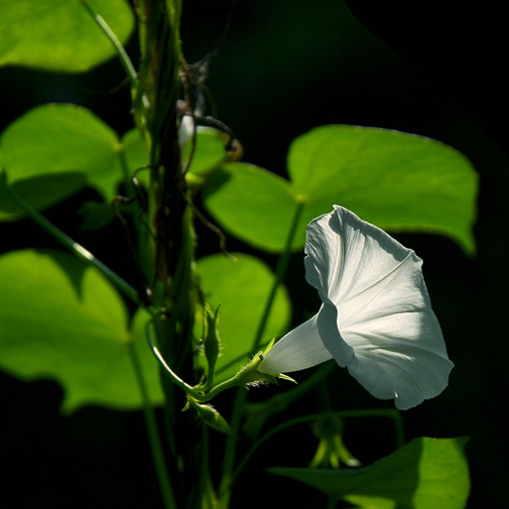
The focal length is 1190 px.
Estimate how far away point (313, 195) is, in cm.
46.7
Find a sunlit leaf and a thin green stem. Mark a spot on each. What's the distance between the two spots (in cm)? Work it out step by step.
Sunlit leaf: at (352, 184), depth ≈ 46.7 cm
Thin green stem: at (161, 478), depth ≈ 44.3 cm
Difference in the image plane ≈ 13.2 cm
Depth difference = 46.7 - 44.3 = 2.4 cm
Total distance = √(difference in the image plane² + depth difference²) = √(13.2² + 2.4²) = 13.4 cm
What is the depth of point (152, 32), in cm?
39.9
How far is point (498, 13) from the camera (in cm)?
39.1
